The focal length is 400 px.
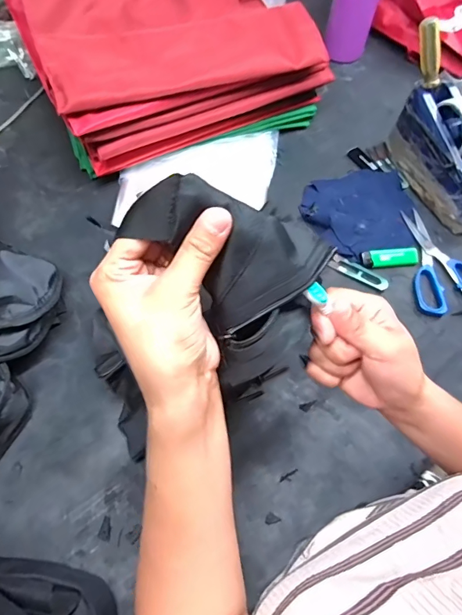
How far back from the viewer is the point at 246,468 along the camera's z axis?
0.442 meters

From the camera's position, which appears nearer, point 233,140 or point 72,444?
point 72,444

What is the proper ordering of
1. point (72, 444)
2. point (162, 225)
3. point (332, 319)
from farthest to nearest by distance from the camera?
point (72, 444)
point (332, 319)
point (162, 225)

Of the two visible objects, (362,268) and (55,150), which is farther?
(55,150)

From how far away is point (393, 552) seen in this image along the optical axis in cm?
24.9

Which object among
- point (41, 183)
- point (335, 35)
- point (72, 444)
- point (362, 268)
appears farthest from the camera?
point (335, 35)

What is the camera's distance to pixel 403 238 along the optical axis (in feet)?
1.922

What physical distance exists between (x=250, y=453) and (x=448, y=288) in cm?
34.5

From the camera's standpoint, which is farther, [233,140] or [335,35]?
[335,35]

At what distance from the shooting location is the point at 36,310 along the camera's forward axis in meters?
0.451

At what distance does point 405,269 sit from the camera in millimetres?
561

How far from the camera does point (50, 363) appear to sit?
49.9 centimetres

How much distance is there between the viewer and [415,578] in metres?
0.221

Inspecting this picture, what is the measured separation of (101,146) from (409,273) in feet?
1.534

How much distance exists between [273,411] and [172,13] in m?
0.676

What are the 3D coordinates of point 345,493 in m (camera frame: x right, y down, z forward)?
(0.123, 0.200, 0.431)

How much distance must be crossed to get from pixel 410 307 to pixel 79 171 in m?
0.533

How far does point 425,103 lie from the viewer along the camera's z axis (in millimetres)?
566

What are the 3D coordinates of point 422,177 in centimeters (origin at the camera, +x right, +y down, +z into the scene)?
(29.2, -19.8, 60.6)

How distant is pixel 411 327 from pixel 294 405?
0.192 metres

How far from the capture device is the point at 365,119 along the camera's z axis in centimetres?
71.2

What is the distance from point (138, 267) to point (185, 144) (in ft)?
1.509

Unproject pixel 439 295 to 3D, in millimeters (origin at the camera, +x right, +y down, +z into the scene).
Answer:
(279, -17, 534)
